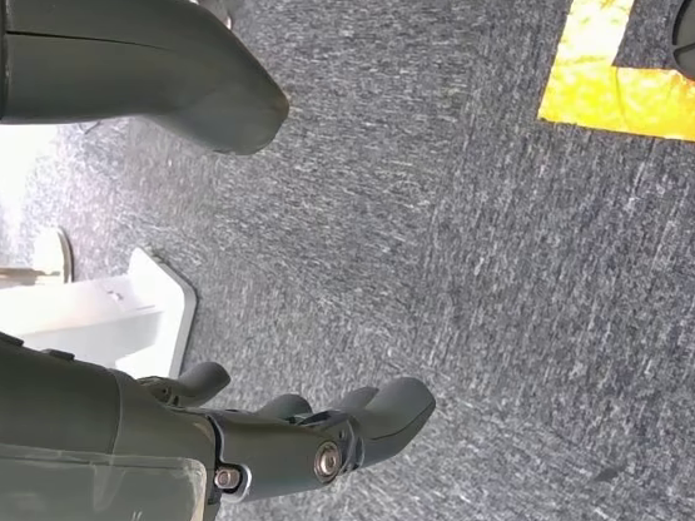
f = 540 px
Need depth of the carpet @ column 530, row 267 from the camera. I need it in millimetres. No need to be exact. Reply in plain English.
The carpet @ column 530, row 267 sits about 592 millimetres away.
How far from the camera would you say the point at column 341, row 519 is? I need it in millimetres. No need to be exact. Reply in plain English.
The camera is 749 millimetres from the point at column 341, row 519.
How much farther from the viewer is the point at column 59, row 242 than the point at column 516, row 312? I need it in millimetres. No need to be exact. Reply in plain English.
Roughly 898 millimetres farther from the camera.
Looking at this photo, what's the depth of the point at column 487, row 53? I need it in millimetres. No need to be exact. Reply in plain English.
I'd estimate 631 millimetres.
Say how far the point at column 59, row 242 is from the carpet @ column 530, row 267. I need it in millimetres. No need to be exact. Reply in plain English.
Best guess: 1381 millimetres.
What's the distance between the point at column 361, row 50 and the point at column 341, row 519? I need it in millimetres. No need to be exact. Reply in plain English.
About 653 millimetres.
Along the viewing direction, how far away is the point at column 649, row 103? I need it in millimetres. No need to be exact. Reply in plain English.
525 millimetres or so.
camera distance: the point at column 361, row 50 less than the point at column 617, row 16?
no
